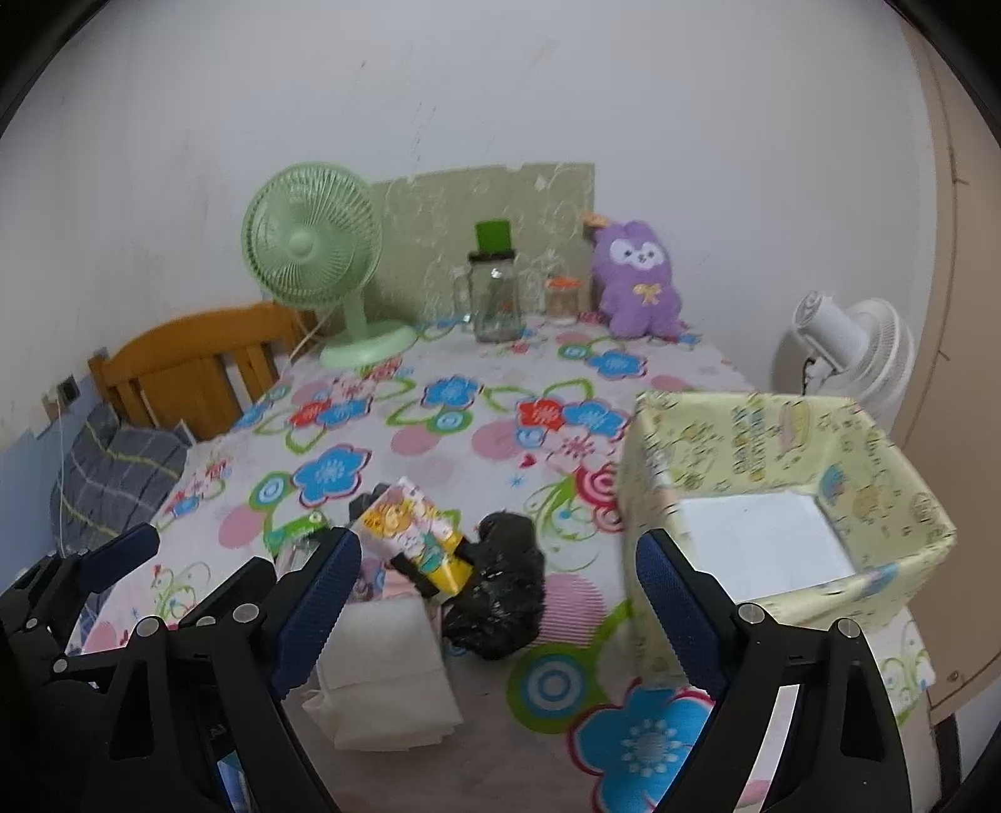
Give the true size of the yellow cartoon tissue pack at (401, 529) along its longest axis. 2.9 inches
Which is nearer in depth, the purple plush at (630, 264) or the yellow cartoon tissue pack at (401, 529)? the yellow cartoon tissue pack
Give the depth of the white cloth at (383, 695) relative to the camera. 6.1 inches
